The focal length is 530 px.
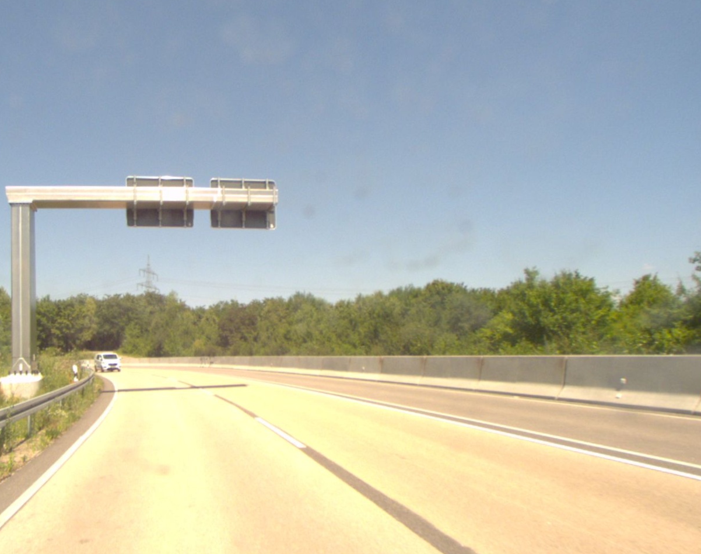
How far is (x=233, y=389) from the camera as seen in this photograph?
73.9 feet

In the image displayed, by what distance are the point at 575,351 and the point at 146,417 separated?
16.6m

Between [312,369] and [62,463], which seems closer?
[62,463]

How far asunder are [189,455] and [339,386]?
15027mm

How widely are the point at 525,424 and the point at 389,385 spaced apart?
1160 centimetres

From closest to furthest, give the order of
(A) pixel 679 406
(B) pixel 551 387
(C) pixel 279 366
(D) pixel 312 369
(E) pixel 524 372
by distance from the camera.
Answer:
(A) pixel 679 406, (B) pixel 551 387, (E) pixel 524 372, (D) pixel 312 369, (C) pixel 279 366

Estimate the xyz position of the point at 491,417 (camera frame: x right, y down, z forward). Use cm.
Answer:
(292, 314, 1279)

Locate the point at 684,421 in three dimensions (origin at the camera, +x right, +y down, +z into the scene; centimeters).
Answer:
(613, 291, 1229)

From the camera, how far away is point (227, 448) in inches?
348

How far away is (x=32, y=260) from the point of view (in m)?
17.6

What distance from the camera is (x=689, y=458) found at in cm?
847

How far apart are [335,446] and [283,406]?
22.7ft

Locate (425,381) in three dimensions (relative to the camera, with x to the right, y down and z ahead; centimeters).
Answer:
(262, 407, 2185)

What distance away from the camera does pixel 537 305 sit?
98.5ft

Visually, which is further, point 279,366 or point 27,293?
point 279,366

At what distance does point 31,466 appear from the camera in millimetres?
7031

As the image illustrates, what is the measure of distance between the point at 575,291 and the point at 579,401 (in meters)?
16.2

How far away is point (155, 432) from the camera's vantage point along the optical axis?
10409mm

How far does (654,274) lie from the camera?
52429 mm

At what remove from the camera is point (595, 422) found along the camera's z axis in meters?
12.1

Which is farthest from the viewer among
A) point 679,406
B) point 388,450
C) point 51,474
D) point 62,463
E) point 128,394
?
point 128,394

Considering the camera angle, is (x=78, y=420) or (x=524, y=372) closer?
(x=78, y=420)

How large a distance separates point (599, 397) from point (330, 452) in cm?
841
